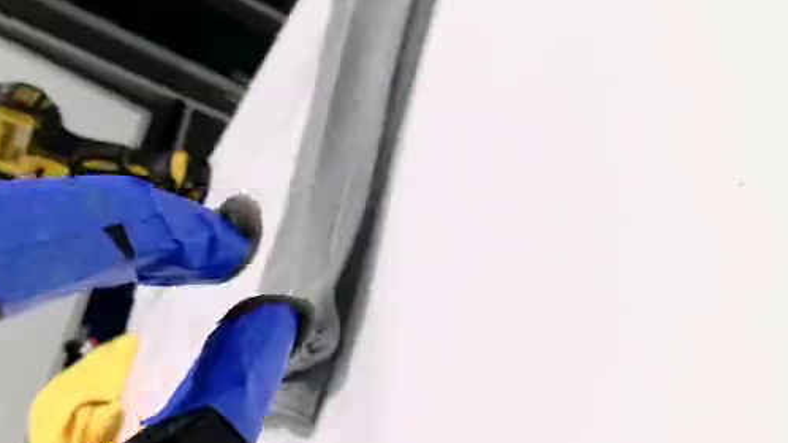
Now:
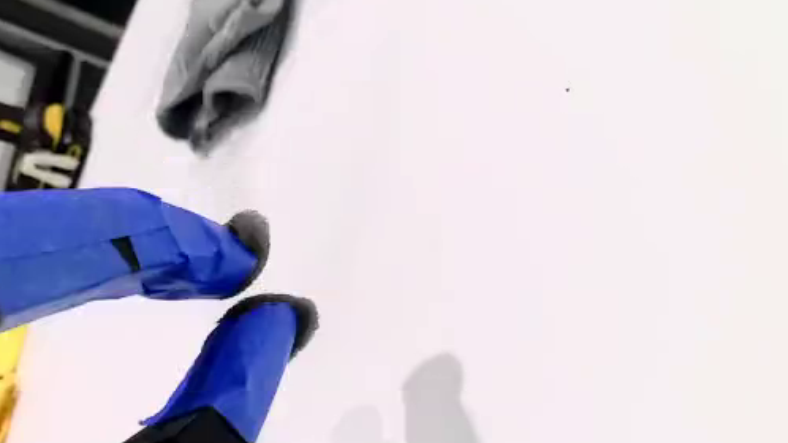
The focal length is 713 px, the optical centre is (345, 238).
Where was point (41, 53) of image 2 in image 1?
[158, 100]
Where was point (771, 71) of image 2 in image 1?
out of view
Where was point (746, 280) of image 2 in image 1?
out of view
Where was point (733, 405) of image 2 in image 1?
out of view
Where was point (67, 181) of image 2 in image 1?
hidden
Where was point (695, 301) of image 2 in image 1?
out of view
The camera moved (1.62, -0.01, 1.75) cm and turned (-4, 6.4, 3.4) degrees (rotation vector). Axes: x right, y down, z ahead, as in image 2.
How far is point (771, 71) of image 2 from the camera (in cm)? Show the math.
In image 1: out of view, so can't triangulate
Depth ~ 11.8 cm
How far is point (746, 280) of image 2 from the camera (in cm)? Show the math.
In image 1: out of view, so can't triangulate
Depth ~ 11.2 cm
